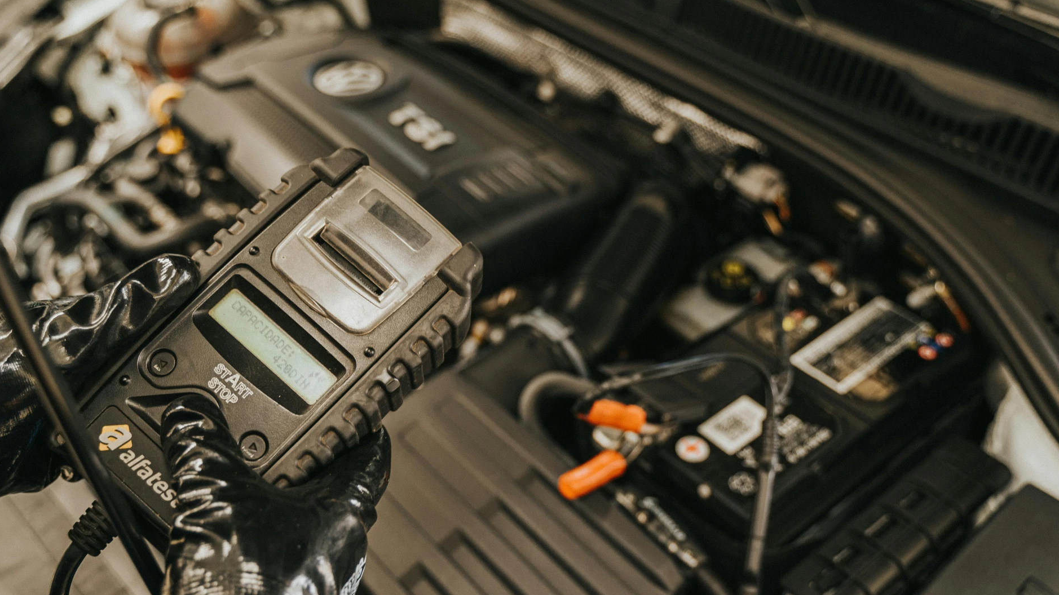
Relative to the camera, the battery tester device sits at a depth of 0.62 m.
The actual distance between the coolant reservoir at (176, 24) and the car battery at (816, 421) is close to 0.77 m.
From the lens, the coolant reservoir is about 1.10 m away.
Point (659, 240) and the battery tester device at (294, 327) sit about 0.42 m from each other.
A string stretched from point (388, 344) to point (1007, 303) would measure 0.47 m.
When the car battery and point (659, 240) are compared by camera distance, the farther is point (659, 240).
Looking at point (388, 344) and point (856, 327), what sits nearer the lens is point (388, 344).
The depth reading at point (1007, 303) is 0.76 m.
